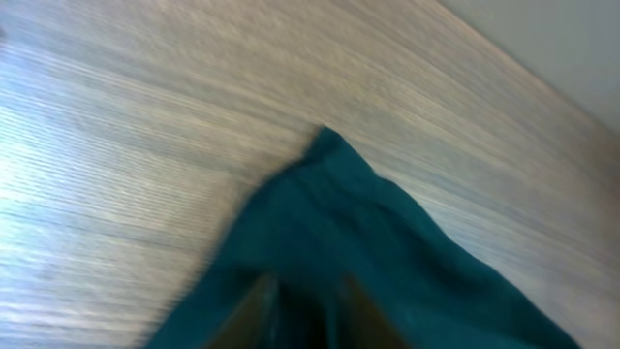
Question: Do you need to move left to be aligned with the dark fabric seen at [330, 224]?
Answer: no

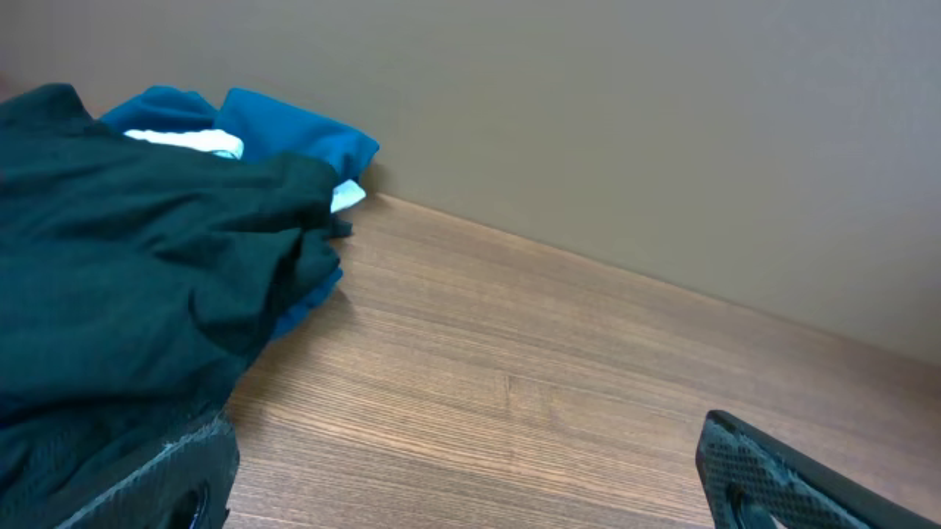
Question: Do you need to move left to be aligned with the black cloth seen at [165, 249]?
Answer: yes

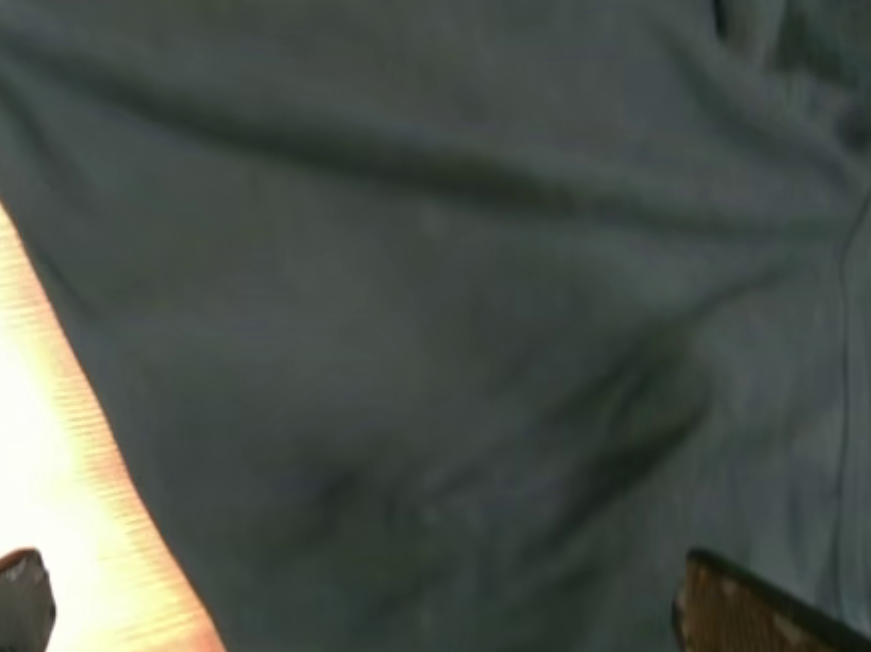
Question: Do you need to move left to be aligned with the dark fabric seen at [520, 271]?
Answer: no

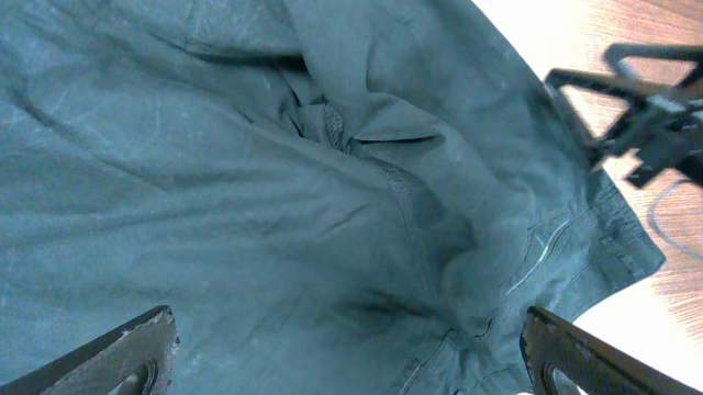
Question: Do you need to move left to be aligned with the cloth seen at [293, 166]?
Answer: yes

